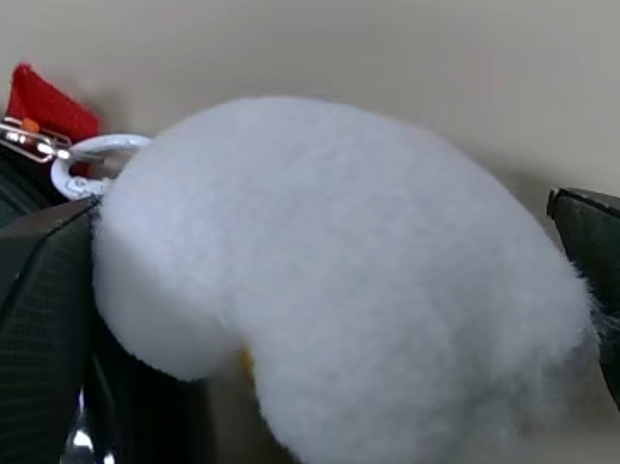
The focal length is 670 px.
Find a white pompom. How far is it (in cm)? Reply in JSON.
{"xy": [345, 280], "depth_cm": 7.3}
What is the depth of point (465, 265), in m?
0.074
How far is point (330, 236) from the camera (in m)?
0.076
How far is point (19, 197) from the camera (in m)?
0.107
